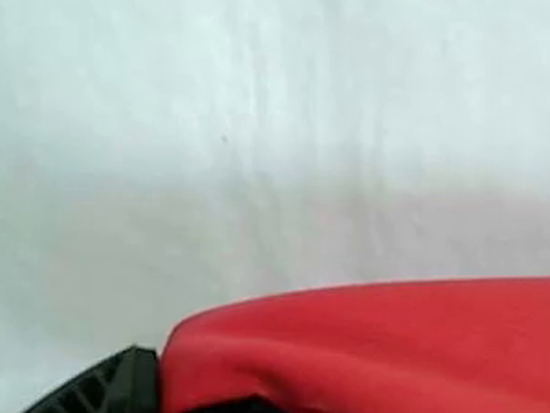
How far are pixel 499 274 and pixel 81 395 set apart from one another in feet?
0.300

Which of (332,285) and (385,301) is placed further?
(332,285)

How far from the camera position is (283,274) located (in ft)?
0.568

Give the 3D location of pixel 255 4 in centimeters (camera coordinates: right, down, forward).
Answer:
(-0.4, -4.0, 16.7)

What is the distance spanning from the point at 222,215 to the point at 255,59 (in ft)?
0.106

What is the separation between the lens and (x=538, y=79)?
165 mm

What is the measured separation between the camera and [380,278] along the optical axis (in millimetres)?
172

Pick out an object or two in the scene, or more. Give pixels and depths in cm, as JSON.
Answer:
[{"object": "red shirt", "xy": [505, 373], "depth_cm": 13.3}]

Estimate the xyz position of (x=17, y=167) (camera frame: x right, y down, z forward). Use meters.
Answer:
(-0.055, -0.008, 0.174)

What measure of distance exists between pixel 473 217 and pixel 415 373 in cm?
4.8

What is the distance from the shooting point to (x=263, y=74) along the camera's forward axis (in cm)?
16.8

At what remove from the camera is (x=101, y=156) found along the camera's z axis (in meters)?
0.173

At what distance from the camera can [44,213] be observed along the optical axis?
6.90 inches

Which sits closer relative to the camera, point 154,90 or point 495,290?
point 495,290

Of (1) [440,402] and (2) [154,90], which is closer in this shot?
(1) [440,402]

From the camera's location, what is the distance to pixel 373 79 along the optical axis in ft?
0.548

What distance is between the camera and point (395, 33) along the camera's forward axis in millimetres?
166

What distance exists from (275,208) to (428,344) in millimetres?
51
